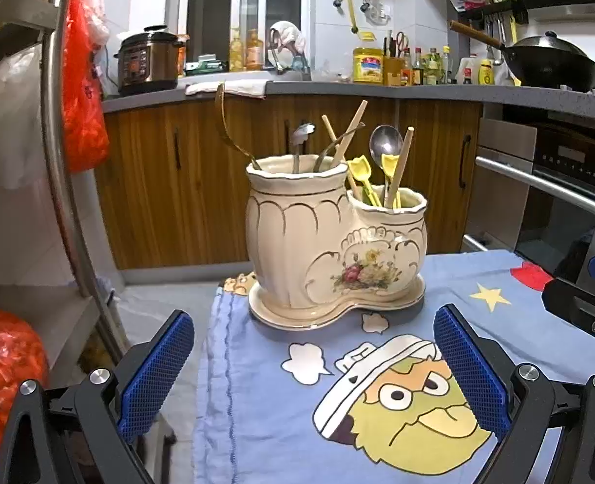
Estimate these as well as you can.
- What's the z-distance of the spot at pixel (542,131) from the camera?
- I'd estimate 43.5cm.
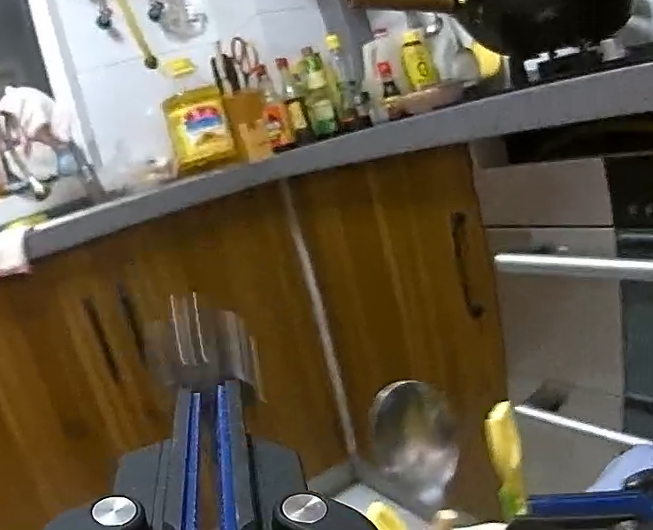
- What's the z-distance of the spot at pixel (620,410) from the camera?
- I'd estimate 59.6cm.
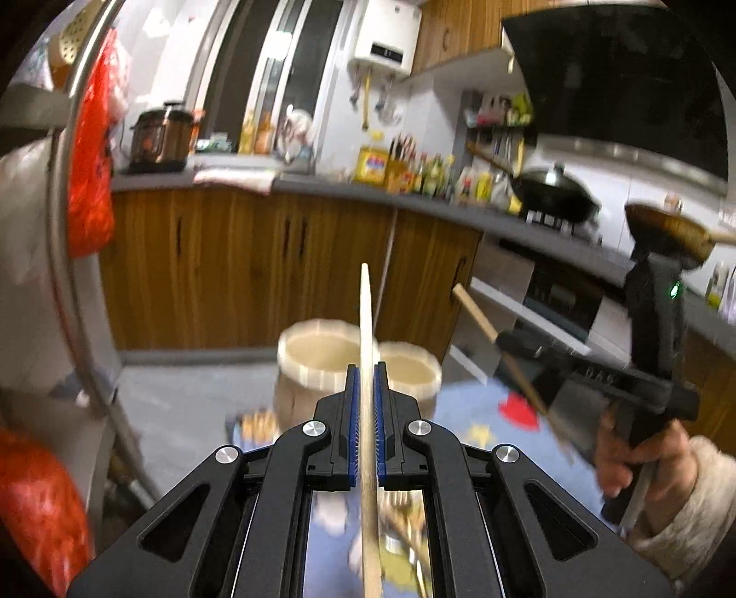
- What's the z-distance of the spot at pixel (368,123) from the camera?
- I'd estimate 140.0cm.
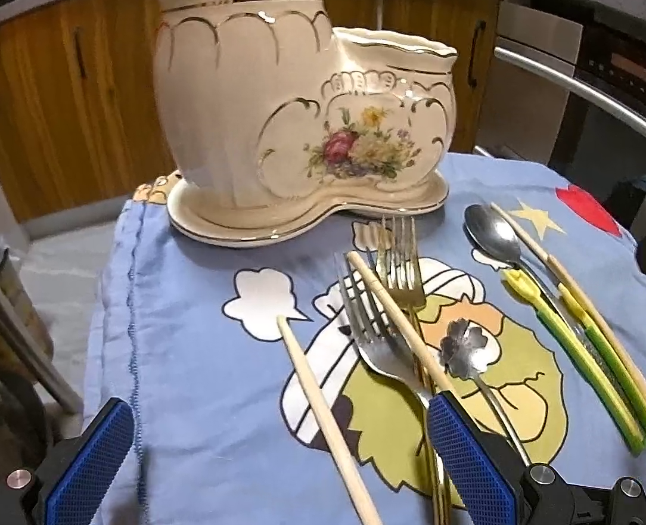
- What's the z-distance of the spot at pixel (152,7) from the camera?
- I'd estimate 69.6cm.
